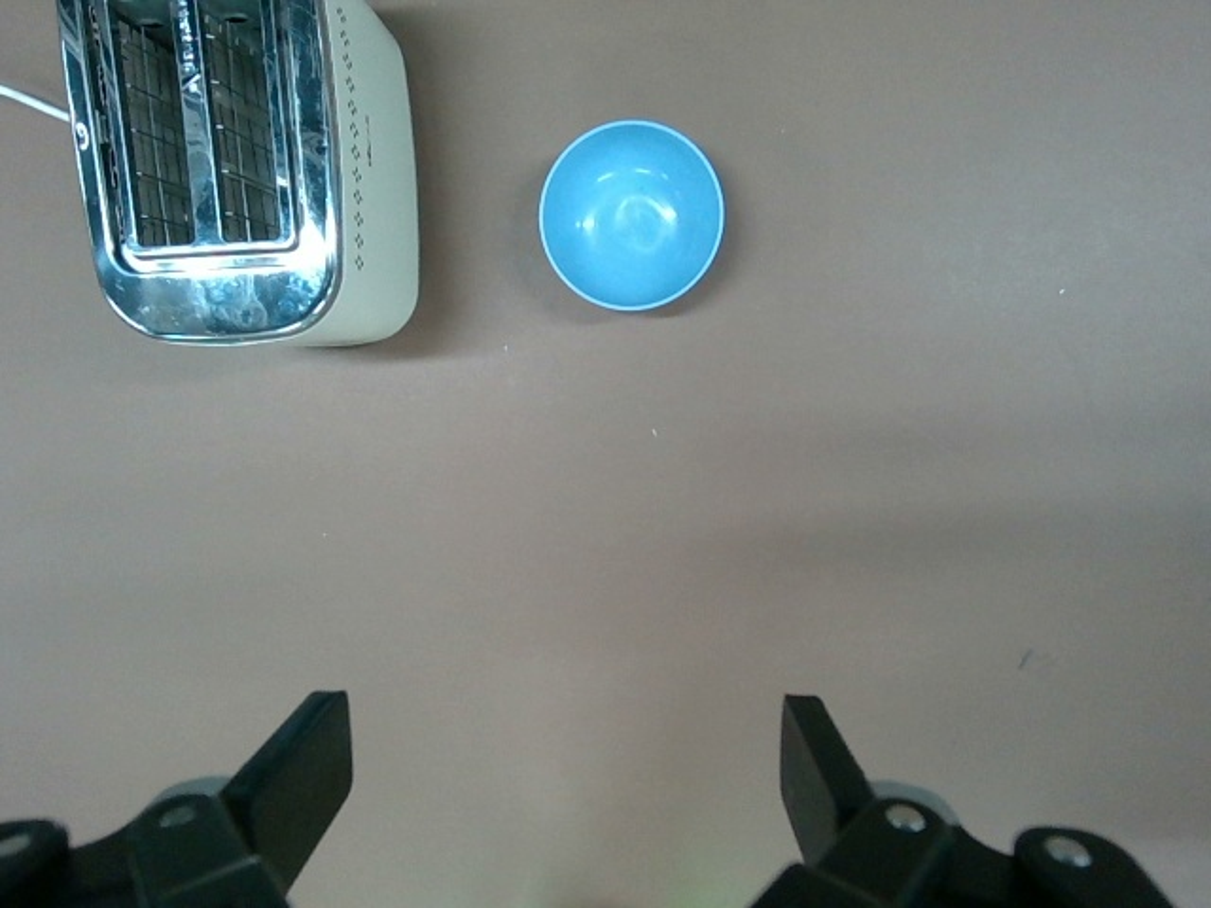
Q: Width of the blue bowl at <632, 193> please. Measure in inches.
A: 5.4 in.
